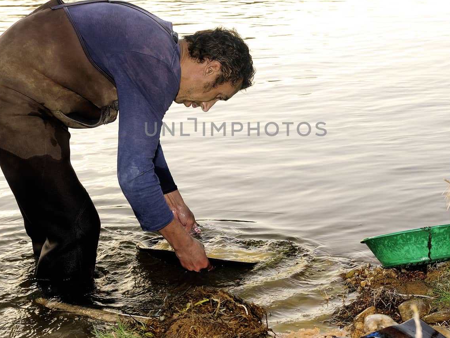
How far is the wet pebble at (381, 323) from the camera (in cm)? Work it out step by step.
Edges: (364, 331), (396, 322)
True size ≈ 17.1 cm
Size in the image = √((396 − 364)² + (331 − 322)²) = 33 px
Focal length ≈ 640 px
Depth = focal length × true size ÷ size in the image = 640 × 17.1 ÷ 33 = 331.6 cm
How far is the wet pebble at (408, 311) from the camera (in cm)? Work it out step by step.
Edges: (398, 312), (429, 306)
True size ≈ 16.9 cm
Size in the image = √((429 − 398)² + (312 − 306)²) = 32 px
Depth = focal length × true size ÷ size in the image = 640 × 16.9 ÷ 32 = 338.0 cm
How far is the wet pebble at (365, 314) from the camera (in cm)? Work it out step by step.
Edges: (353, 323), (375, 307)
True size ≈ 14.6 cm
Size in the image = √((375 − 353)² + (323 − 307)²) = 27 px
Depth = focal length × true size ÷ size in the image = 640 × 14.6 ÷ 27 = 346.1 cm
